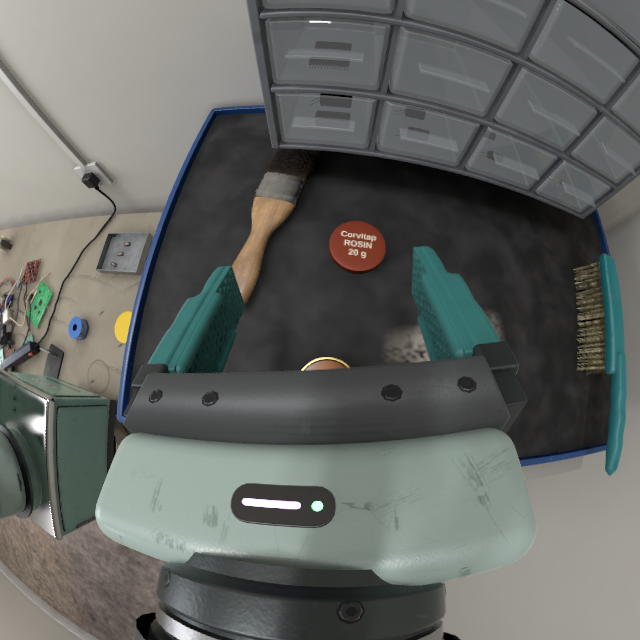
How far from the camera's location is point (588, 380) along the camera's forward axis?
26.7 centimetres

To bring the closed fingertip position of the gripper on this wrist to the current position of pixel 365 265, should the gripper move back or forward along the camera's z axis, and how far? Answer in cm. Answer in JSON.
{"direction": "forward", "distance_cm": 13.6}

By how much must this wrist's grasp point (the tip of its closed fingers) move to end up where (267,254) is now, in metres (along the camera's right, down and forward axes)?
(-0.058, -0.047, 0.148)

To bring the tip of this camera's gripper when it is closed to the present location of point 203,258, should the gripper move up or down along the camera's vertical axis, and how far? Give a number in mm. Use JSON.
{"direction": "up", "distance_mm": 46}

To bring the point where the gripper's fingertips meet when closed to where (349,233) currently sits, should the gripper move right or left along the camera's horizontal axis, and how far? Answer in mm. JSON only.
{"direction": "right", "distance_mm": 30}

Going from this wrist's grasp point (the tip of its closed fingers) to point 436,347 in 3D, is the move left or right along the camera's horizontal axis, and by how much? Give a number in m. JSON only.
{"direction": "right", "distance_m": 0.046}

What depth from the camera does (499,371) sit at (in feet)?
0.232

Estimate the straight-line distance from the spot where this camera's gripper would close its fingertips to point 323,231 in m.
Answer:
0.171

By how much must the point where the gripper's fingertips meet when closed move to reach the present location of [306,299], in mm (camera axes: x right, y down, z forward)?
(-15, 2, 137)

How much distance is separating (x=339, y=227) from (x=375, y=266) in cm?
5.8

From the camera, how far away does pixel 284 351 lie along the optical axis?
0.278 meters

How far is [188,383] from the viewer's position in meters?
0.071

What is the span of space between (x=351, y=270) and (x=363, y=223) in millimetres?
57

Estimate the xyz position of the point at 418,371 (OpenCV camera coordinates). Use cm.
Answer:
(2.3, 1.2, 6.4)

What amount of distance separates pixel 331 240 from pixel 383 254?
0.056 metres

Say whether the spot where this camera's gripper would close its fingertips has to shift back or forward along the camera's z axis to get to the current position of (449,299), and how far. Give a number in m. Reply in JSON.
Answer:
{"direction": "back", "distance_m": 0.052}

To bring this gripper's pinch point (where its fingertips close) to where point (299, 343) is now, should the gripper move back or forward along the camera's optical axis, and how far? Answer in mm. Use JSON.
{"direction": "forward", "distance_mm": 128}

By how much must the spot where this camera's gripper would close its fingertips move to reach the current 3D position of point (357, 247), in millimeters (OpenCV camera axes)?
(37, -53, 140)

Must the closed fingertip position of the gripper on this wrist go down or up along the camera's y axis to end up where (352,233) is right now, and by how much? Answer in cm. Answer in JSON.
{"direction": "up", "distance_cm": 6.9}

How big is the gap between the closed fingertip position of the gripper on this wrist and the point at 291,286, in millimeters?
144
